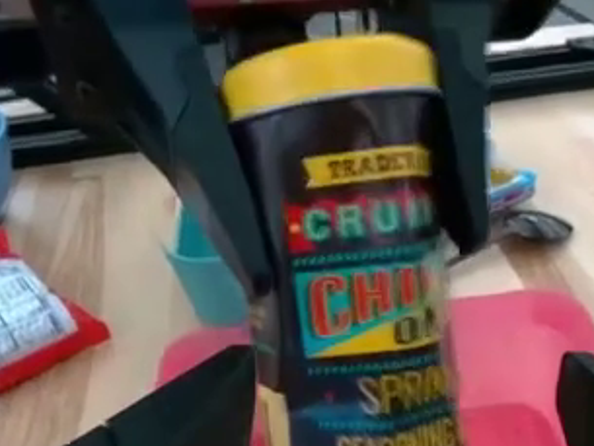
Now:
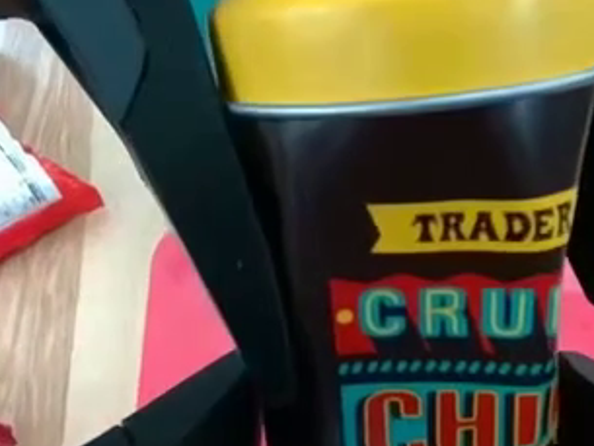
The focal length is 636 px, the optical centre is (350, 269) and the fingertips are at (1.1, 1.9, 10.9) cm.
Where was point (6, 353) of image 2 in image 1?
out of view
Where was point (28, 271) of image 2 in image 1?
[40, 394]
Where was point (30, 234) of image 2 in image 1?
[46, 361]
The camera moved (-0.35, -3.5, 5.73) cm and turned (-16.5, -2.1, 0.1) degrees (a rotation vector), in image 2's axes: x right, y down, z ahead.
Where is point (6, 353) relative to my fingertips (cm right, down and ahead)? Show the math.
Same point in image 1: out of view, so can't triangulate
Depth by eye ≈ 27.8 cm
Right of the camera ≈ -15.2 cm
Down from the camera ≈ 3.7 cm
Offset = (right, down, depth) - fingertips = (-15.2, 3.7, 27.8) - (1.1, 1.9, 10.9) = (-16.3, 1.8, 16.9) cm
Would the fingertips close on that exact spot? no
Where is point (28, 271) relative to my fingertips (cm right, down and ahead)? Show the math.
Same point in image 1: (40, 394)
Lens distortion: small
Corrected for the turn = (40, 394) rotated by (16.5, 2.1, -0.1) degrees = (73, 209)
Shift in y = 209 - 271 = -62 px
Pixels from centre = 209 - 269 = -60 px
Depth = (focal length × move down - pixels from centre × move ahead) / shift = (636 × (-3.5) - (-60) × 5.73) / (-62) = (-2226 - (-343.8)) / (-62) = -1882.2 / (-62) = 30.4 cm
Right of the camera ≈ -15.5 cm
Down from the camera ≈ 0.1 cm
Offset = (right, down, depth) - fingertips = (-15.5, 0.1, 30.4) - (1.1, 1.9, 10.9) = (-16.6, -1.8, 19.5) cm
Would the fingertips close on that exact spot? no
